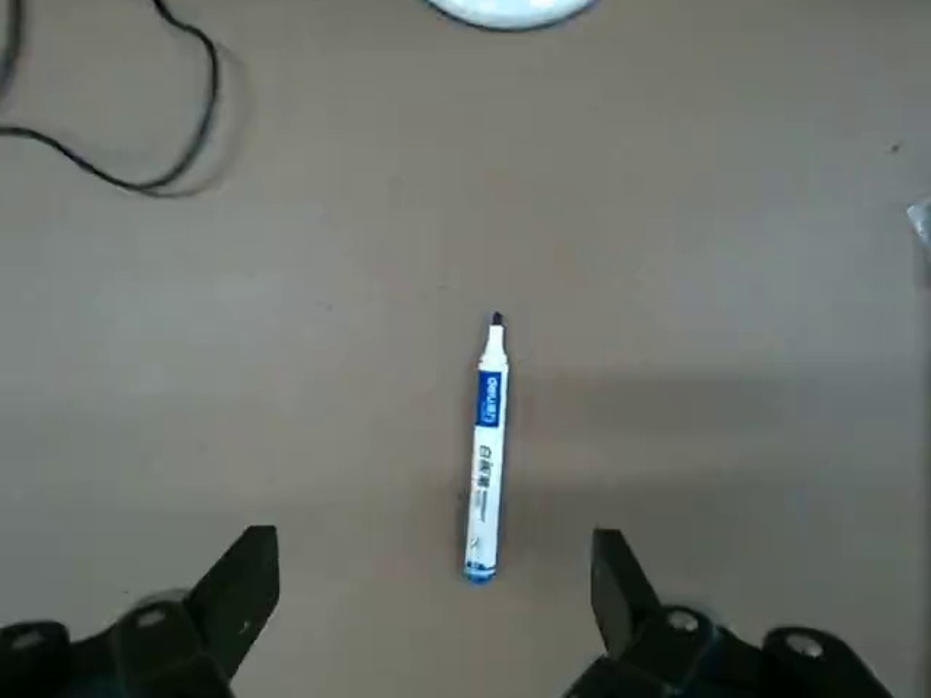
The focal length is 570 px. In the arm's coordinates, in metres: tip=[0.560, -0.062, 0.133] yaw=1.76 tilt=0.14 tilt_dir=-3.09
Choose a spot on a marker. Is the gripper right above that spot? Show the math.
Marker: at (492, 367)
Going straight down, the gripper lands at: (451, 457)
Error right in the image ≈ 0.021 m
Error up in the image ≈ 0.048 m
Image right, in the arm's axes = (cos(yaw), sin(yaw)) = (cos(1.76), sin(1.76)) = (-0.188, 0.982)
Image up, in the arm's axes = (-sin(yaw), cos(yaw)) = (-0.982, -0.188)
Move = error right * image right + error up * image up = 0.021 * (-0.188, 0.982) + 0.048 * (-0.982, -0.188) = (-0.051, 0.012) m
New position = tip + move = (0.560, -0.062) + (-0.051, 0.012) = (0.509, -0.050) m
Length of the move = sqrt((-0.051)^2 + 0.012^2) = 0.052 m
Lined up (within 0.02 m)? 0.052 >= 0.02, so no
